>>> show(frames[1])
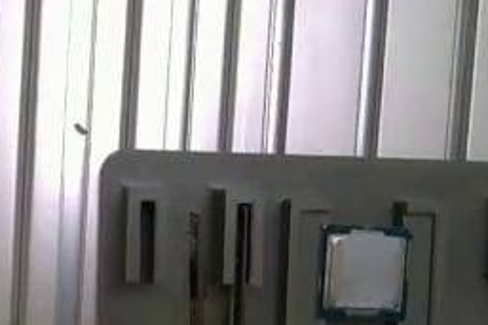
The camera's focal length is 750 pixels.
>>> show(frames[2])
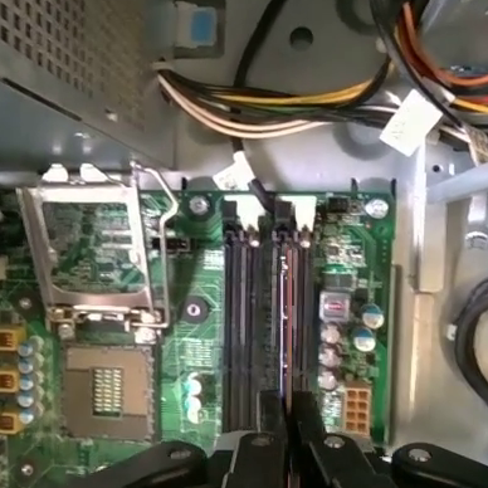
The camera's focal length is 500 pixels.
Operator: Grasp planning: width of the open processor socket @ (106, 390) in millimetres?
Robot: 40 millimeters
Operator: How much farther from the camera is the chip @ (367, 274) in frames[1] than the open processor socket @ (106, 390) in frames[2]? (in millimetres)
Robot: 81 millimeters
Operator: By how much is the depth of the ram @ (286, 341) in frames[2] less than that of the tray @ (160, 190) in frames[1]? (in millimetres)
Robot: 79 millimeters
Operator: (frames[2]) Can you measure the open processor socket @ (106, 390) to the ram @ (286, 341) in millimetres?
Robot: 82 millimeters
